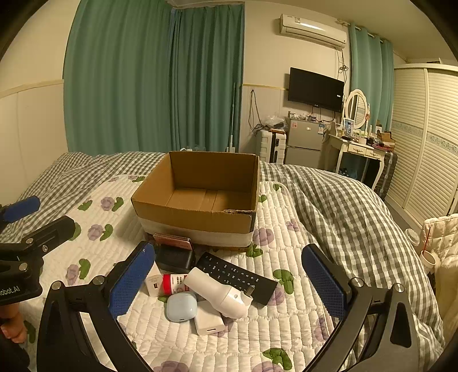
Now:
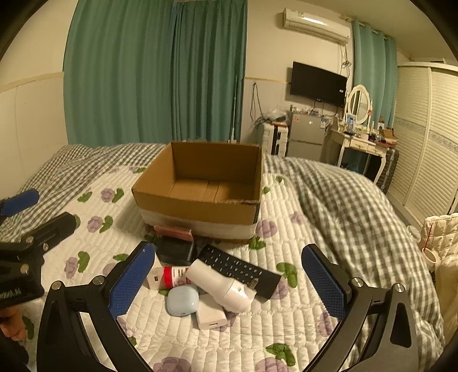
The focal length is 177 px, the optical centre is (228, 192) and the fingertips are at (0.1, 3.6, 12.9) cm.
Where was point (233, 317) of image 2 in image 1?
[230, 323]
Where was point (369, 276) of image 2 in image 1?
[366, 281]
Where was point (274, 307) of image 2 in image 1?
[271, 313]
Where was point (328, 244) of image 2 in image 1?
[324, 250]
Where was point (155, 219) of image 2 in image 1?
[154, 227]
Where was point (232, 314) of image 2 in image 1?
[230, 319]
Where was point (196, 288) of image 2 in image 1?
[194, 295]
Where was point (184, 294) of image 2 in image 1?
[183, 301]
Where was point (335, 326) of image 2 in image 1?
[332, 328]
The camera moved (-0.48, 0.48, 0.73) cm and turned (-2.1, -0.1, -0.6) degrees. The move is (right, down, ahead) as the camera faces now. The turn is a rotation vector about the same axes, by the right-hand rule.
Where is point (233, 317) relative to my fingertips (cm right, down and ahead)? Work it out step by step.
Same point in image 1: (230, 323)
Lens distortion: too large to triangulate
Depth by eye ≈ 21.1 cm
Right of the camera ≈ 0.6 cm
Down from the camera ≈ 18.3 cm
From the fingertips = (right, down, depth) - fingertips = (0.6, 18.3, 21.1) - (0.1, 3.6, 12.9) = (0.5, 14.7, 8.2) cm
Would closing now pinch that exact spot? no
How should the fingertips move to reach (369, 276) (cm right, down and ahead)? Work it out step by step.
Same point in image 1: (366, 281)
Lens distortion: too large to triangulate
Depth by eye ≈ 19.2 cm
Right of the camera ≈ 22.8 cm
Down from the camera ≈ 13.6 cm
From the fingertips = (right, down, depth) - fingertips = (22.8, 13.6, 19.2) - (0.1, 3.6, 12.9) = (22.7, 10.0, 6.3) cm
Would closing now pinch that exact spot? no
